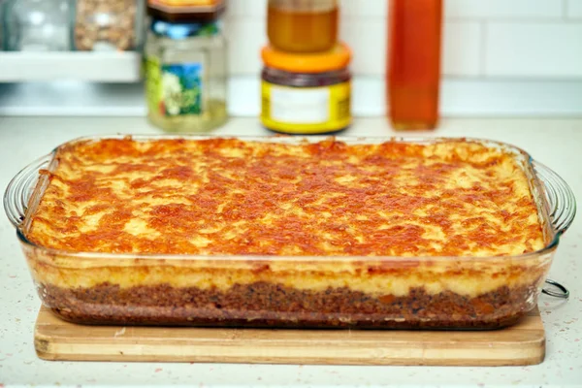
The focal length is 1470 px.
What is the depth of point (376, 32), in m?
1.46
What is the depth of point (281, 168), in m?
1.13
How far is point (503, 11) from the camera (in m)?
1.45
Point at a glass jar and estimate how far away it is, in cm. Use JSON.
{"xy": [186, 76], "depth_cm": 136.6}
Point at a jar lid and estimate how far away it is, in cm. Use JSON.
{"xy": [307, 59], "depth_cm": 135.4}
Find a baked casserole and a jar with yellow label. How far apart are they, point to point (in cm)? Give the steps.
Baked casserole: at (290, 234), depth ≈ 102.2 cm
Jar with yellow label: at (307, 91), depth ≈ 136.2 cm
Gap in the image plane ≈ 12.4 cm
Depth gap = 136.2 - 102.2 = 34.0 cm
Distance = √(gap in the image plane² + depth gap²) = √(12.4² + 34.0²) = 36.2 cm
